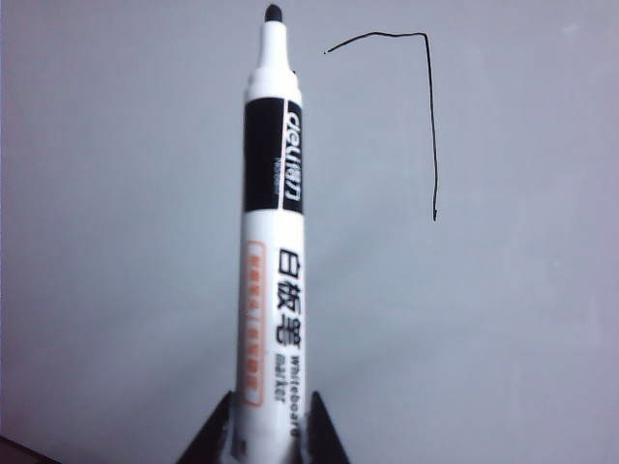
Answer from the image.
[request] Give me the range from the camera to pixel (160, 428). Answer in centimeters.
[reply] It's 61.8 centimeters away.
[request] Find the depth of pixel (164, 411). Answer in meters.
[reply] About 0.606 meters.
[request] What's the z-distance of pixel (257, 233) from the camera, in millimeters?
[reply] Looks like 98 millimeters.
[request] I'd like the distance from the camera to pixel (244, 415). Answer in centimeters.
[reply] 8.9 centimeters.
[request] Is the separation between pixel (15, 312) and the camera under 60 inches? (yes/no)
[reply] yes
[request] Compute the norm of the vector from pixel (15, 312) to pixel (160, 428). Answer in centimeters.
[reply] Around 29.7 centimeters, point to point.
